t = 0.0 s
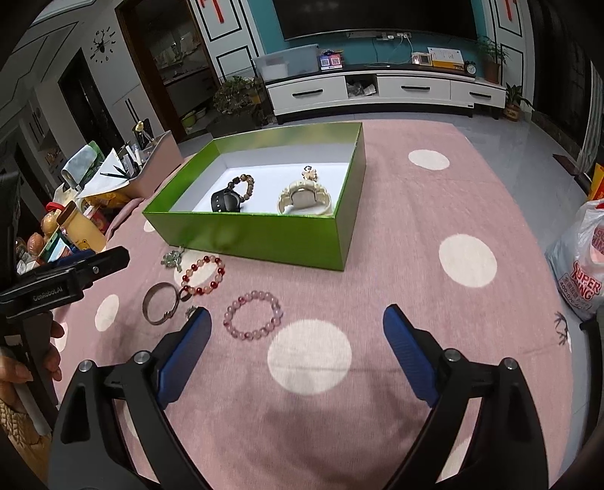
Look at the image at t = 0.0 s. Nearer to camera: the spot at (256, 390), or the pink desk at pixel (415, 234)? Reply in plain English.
The spot at (256, 390) is closer.
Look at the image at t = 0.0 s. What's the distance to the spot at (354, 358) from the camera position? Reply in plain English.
6.8 in.
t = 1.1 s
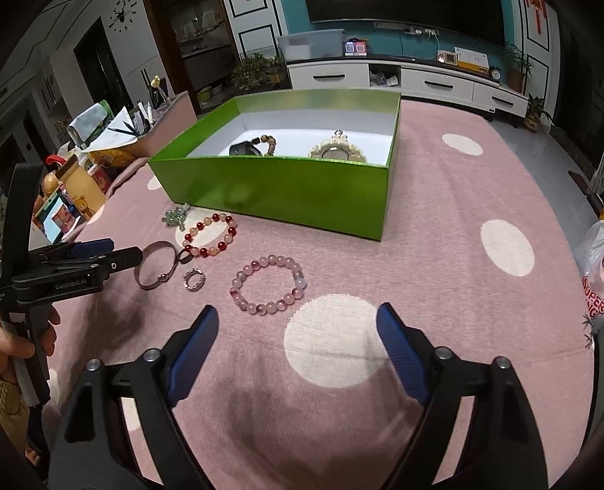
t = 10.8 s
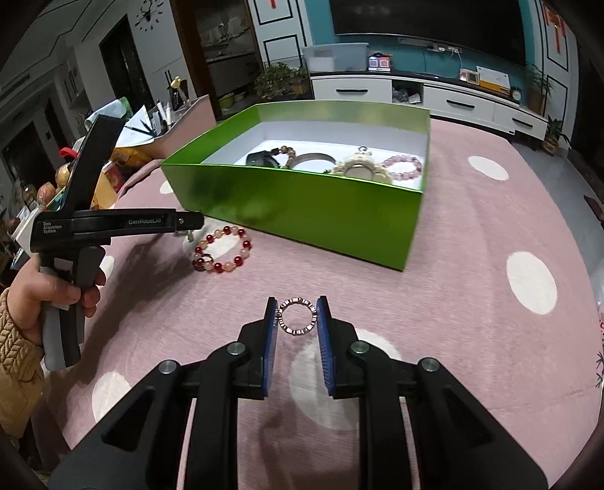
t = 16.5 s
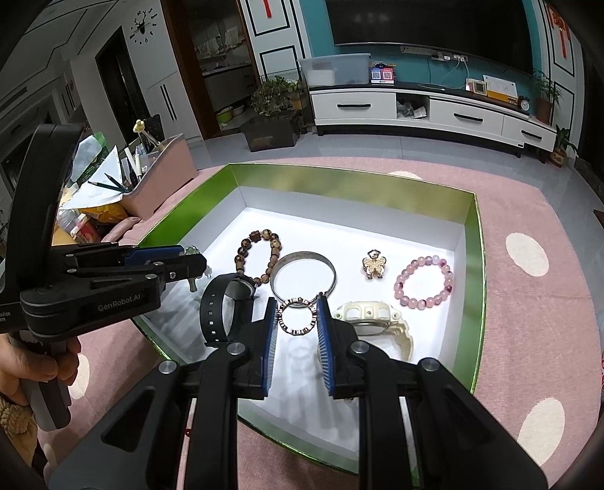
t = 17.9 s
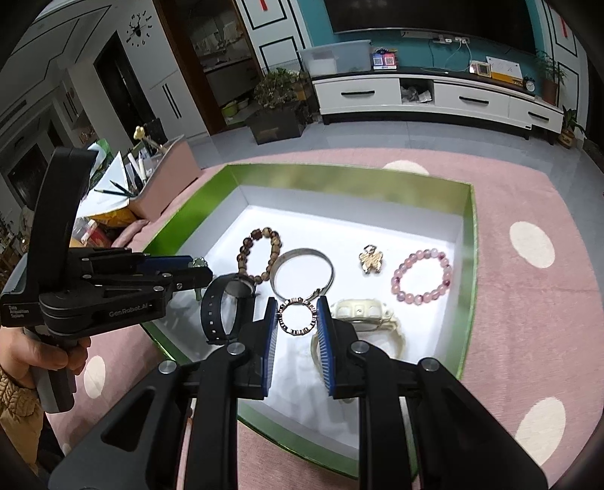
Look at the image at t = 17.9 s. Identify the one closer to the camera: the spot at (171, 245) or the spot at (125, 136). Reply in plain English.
Looks like the spot at (171, 245).
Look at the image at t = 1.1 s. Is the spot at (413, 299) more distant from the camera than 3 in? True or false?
True.
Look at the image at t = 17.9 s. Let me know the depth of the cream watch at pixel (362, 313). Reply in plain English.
5.5 in, roughly.
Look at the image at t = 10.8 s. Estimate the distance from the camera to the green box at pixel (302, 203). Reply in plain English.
It's 6.6 in away.
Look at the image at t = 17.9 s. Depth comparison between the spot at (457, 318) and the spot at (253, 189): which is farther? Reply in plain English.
It would be the spot at (253, 189).
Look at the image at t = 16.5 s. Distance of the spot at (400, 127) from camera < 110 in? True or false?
True.
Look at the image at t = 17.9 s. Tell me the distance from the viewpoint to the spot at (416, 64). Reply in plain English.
Close to 46.4 in.
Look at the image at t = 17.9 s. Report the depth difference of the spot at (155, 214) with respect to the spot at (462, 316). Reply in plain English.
The spot at (155, 214) is 11.7 in farther back.
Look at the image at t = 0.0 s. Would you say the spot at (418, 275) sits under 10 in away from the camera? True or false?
True.
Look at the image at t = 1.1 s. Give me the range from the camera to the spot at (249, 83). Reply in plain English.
Somewhere near 62.0 in.
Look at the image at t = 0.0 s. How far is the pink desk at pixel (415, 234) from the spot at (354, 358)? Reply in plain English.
It's about 5.9 in.
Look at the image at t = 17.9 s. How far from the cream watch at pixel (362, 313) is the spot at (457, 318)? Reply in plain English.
I'd say 2.4 in.
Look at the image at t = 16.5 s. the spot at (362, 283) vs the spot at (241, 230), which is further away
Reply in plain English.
The spot at (241, 230), it's more distant.
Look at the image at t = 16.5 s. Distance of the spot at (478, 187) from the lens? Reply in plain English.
Approximately 10.4 in.
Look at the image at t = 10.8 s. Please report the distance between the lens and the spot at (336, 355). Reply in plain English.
The spot at (336, 355) sits about 2.9 in away.
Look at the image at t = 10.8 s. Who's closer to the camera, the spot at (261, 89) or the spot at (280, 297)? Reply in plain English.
Pretty sure it's the spot at (280, 297).
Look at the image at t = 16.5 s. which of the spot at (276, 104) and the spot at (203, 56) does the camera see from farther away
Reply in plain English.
It's the spot at (203, 56).
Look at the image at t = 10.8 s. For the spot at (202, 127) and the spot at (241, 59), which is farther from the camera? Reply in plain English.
The spot at (241, 59) is further.
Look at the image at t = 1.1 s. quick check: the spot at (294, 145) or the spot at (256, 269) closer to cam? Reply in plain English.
That's the spot at (256, 269).
